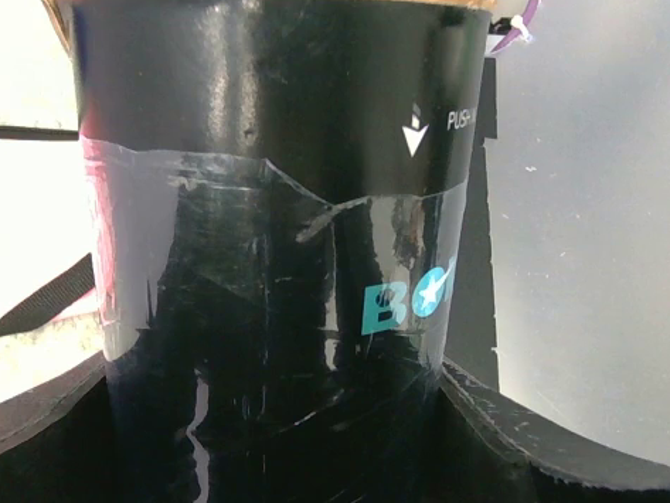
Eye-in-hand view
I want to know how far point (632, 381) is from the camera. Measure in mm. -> 347 millimeters
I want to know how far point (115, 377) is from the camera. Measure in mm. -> 90 millimeters
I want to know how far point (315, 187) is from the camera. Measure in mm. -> 69 millimeters
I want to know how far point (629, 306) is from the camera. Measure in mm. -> 362 millimeters
